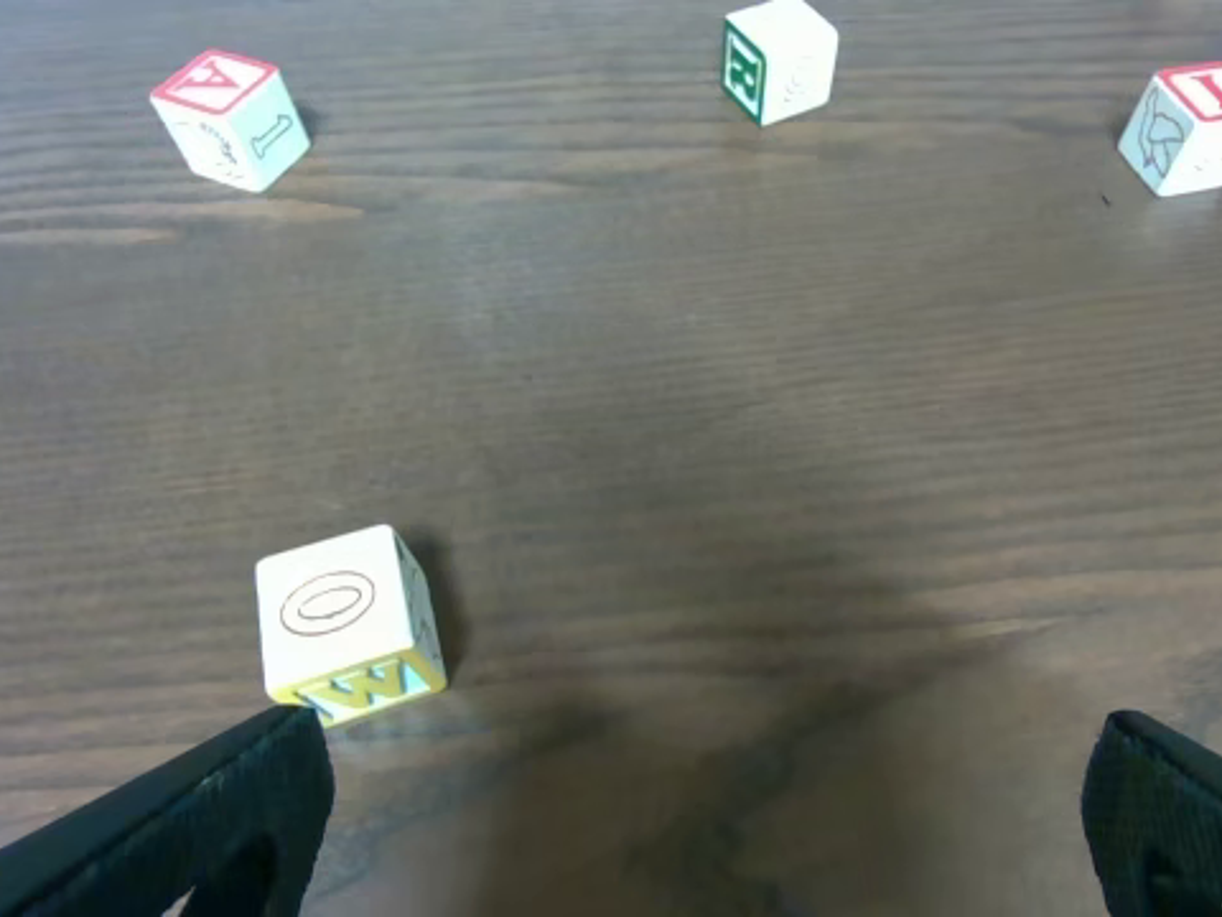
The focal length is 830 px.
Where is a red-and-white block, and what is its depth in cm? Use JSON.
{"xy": [222, 103], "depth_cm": 26.1}
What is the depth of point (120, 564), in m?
0.208
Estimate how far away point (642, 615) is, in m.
0.204
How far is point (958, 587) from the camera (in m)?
0.209
